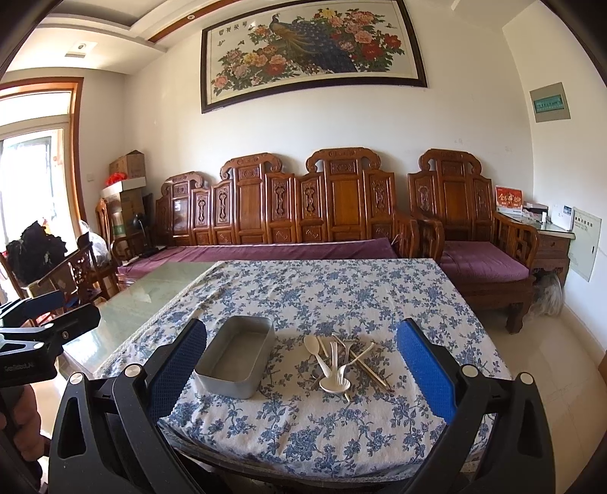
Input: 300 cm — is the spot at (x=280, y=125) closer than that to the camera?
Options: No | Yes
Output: Yes
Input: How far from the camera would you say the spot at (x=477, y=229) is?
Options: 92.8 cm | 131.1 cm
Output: 131.1 cm
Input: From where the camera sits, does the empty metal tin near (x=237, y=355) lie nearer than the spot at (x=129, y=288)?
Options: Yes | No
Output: Yes
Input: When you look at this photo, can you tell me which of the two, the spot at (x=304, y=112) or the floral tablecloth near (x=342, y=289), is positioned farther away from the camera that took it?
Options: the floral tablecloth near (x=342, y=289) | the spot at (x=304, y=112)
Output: the spot at (x=304, y=112)
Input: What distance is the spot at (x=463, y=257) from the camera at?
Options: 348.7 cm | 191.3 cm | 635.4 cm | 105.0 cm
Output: 105.0 cm
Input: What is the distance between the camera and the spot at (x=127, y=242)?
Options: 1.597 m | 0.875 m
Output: 1.597 m
